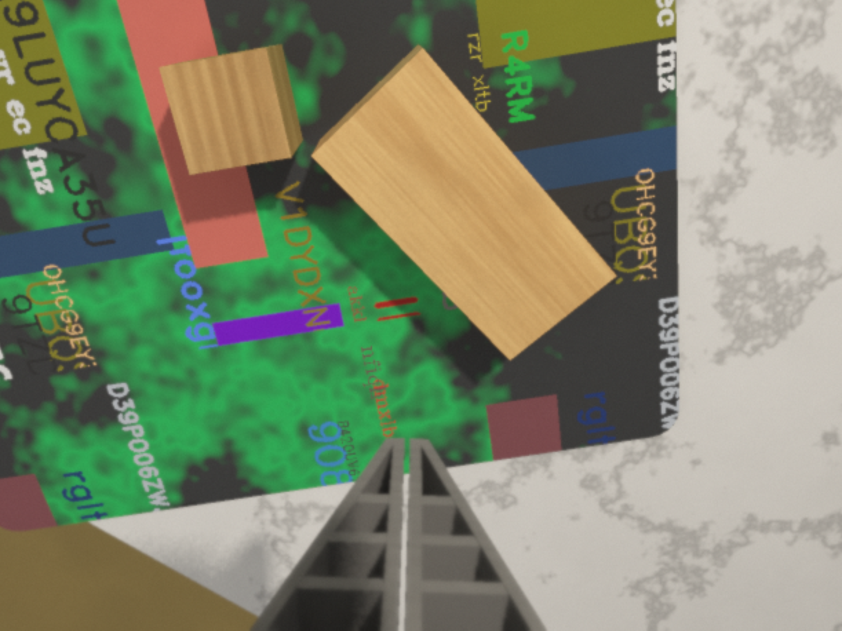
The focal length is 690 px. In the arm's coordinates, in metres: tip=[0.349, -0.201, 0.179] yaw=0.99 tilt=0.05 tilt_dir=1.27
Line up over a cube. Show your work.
Cube: at (233, 109)
Where the gripper would land: (395, 220)
Offset right in the picture ≈ -0.047 m
Offset up in the picture ≈ 0.041 m
Picture right, in the arm's axes = (cos(yaw), sin(yaw)) = (cos(0.99), sin(0.99)) = (0.549, 0.836)
Picture up, in the arm's axes = (-sin(yaw), cos(yaw)) = (-0.836, 0.549)
Move = offset right × picture right + offset up × picture up = -0.047 × (0.549, 0.836) + 0.041 × (-0.836, 0.549) = (-0.060, -0.017) m
Target = tip + move = (0.349, -0.201) + (-0.060, -0.017) = (0.289, -0.218) m
Length of the move = √((-0.060)² + (-0.017)²) = 0.062 m
Lined up to begin with (within 0.02 m)? 0.062 ≥ 0.02, so no
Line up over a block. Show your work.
Block: at (462, 204)
Where the gripper would land: (395, 220)
Offset right in the picture ≈ 0.020 m
Offset up in the picture ≈ 0.014 m
Picture right, in the arm's axes = (cos(yaw), sin(yaw)) = (cos(0.99), sin(0.99)) = (0.549, 0.836)
Picture up, in the arm's axes = (-sin(yaw), cos(yaw)) = (-0.836, 0.549)
Move = offset right × picture right + offset up × picture up = 0.020 × (0.549, 0.836) + 0.014 × (-0.836, 0.549) = (-0.001, 0.024) m
Target = tip + move = (0.349, -0.201) + (-0.001, 0.024) = (0.348, -0.177) m
Length of the move = √((-0.001)² + 0.024²) = 0.024 m
Lined up to begin with (within 0.02 m)? 0.024 ≥ 0.02, so no
